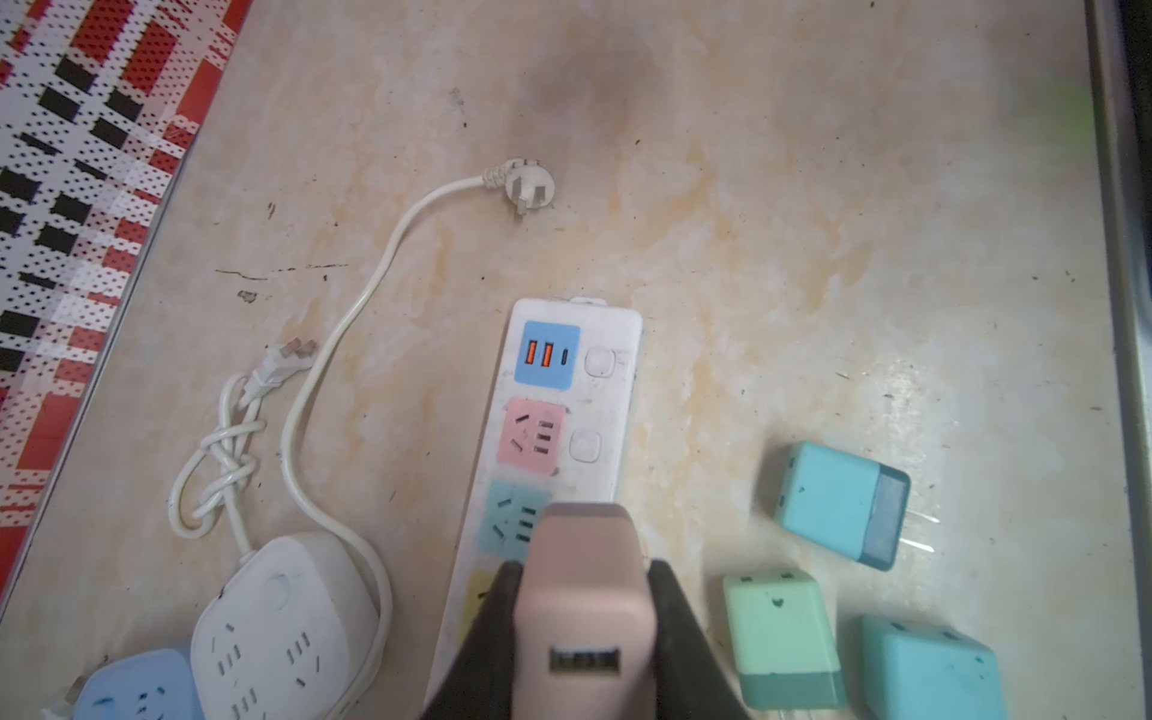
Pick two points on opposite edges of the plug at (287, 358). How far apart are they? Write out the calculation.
True size ≈ 5.6 cm
Edge pixels: (245, 385), (314, 342)
Size in pixels = √((314 - 245)² + (385 - 342)²) = 81 px
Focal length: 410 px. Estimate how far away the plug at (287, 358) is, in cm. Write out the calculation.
Distance from the camera = focal length · true size / size in pixels = 410 · 5.6 / 81 = 28.3 cm
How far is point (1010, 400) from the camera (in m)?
0.193
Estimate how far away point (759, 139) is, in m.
0.256
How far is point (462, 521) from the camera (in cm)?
24.8
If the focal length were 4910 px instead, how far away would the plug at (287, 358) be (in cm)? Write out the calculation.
Distance from the camera = focal length · true size / size in pixels = 4910 · 5.6 / 81 = 339.5 cm
